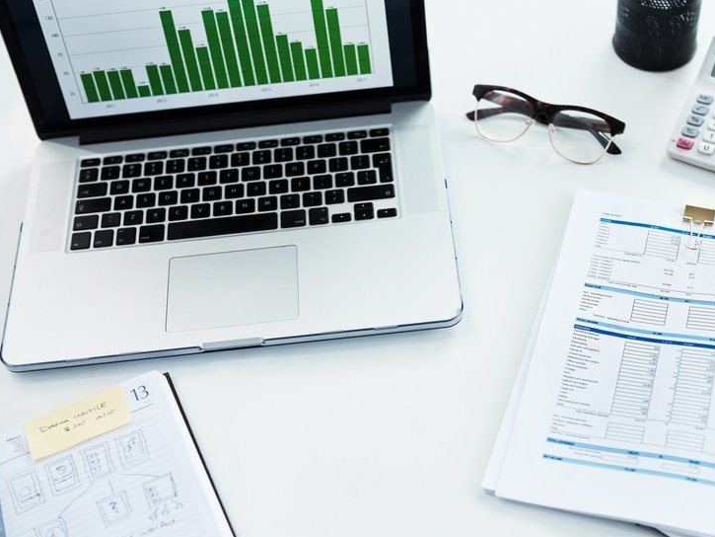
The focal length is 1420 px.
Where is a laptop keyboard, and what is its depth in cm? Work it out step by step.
Position in the image: (234, 188)
Opposite edges: (75, 207), (392, 170)
Apparent span = sqrt((392 - 75)^2 + (207 - 170)^2) = 319 px
Actual span ≈ 27.1 cm
Depth = focal length * actual span / apparent span = 1420 * 27.1 / 319 = 120.6 cm
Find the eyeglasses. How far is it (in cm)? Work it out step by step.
Position in the image: (559, 119)
Opposite edges: (474, 106), (619, 149)
Apparent span = sqrt((619 - 474)^2 + (149 - 106)^2) = 151 px
Actual span ≈ 13.5 cm
Depth = focal length * actual span / apparent span = 1420 * 13.5 / 151 = 127.0 cm
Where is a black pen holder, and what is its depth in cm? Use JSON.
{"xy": [661, 4], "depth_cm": 124.8}
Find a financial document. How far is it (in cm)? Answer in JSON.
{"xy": [671, 373], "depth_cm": 110.8}
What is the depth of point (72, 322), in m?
1.142
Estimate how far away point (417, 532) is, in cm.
105.7
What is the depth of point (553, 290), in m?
1.160
